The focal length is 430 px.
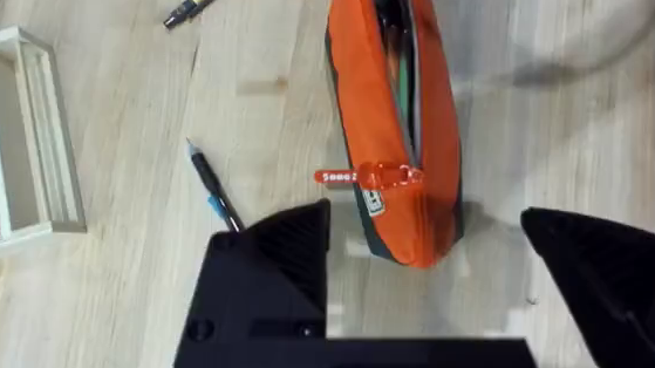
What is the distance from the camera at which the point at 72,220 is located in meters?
0.370

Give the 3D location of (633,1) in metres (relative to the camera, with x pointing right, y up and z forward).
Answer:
(0.261, 0.155, 0.365)

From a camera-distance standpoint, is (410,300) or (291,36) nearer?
(410,300)

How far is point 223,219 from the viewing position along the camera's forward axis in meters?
0.371

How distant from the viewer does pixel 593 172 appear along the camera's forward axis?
1.132 ft

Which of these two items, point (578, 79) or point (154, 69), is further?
point (154, 69)

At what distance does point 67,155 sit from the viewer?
0.388 meters

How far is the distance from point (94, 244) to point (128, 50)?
182 millimetres

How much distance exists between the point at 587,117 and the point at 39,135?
47.7 cm

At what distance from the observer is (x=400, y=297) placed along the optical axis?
345mm

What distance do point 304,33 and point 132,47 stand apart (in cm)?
16.3

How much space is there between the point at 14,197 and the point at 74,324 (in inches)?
4.66

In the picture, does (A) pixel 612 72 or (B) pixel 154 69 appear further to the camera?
(B) pixel 154 69

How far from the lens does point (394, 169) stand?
0.860ft

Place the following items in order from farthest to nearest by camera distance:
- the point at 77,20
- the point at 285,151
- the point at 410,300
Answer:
1. the point at 77,20
2. the point at 285,151
3. the point at 410,300

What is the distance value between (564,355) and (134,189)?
38.3 cm

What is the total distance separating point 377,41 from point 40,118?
0.318 metres

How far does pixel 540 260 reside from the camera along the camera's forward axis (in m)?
0.338

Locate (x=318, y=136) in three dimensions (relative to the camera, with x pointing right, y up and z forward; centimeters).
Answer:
(-0.8, 4.1, 37.4)

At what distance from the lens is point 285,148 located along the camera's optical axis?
0.375 meters

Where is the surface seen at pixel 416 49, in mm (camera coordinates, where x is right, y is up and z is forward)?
(58, 86, 277)

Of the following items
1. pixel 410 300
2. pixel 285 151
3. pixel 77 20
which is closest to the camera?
pixel 410 300

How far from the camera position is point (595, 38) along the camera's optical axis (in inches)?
14.29
